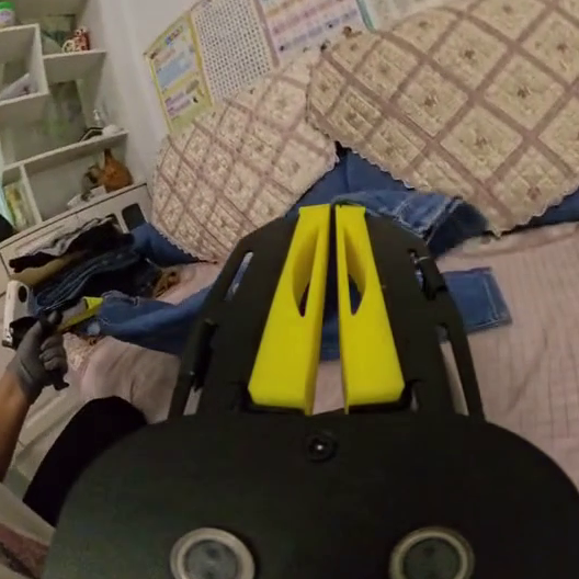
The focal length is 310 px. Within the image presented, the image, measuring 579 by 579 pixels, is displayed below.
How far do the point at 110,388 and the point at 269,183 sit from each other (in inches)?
33.38

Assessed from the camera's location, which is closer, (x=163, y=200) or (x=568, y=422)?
(x=568, y=422)

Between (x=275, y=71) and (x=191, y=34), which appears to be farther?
(x=191, y=34)

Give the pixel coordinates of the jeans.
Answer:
[433, 216]

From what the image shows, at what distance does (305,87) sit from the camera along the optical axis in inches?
37.11

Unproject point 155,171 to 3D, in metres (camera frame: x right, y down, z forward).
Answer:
(-0.791, -0.623, 1.604)

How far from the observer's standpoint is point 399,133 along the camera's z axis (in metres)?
0.75

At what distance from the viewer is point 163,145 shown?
1547mm

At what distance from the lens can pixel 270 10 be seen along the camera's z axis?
115.4 centimetres

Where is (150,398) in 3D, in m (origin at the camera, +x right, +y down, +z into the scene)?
(-0.344, 0.280, 0.731)

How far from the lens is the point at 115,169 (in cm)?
204.4

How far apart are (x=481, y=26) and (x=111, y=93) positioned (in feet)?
8.22

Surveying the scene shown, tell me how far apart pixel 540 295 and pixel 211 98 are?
195.2 cm

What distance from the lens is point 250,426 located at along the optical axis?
0.193 feet

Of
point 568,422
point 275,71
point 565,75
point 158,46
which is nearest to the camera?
point 568,422

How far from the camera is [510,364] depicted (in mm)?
416

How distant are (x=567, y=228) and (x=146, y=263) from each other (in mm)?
1501

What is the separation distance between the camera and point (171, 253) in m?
1.52
